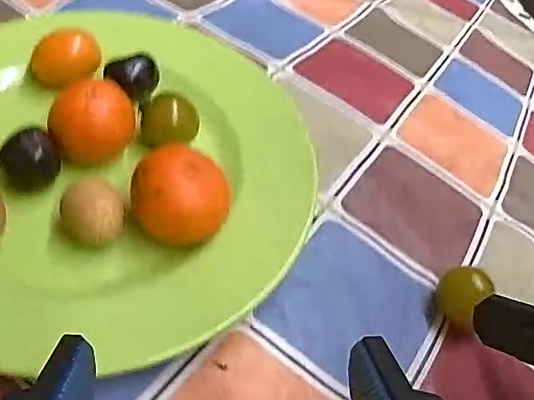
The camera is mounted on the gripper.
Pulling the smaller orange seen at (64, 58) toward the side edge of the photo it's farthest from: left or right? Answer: Right.
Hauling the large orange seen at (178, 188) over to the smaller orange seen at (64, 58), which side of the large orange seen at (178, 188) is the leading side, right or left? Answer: Left.
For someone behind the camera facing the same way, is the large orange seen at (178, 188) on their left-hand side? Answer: Yes.
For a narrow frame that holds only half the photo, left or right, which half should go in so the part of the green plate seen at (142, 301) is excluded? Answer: Right.
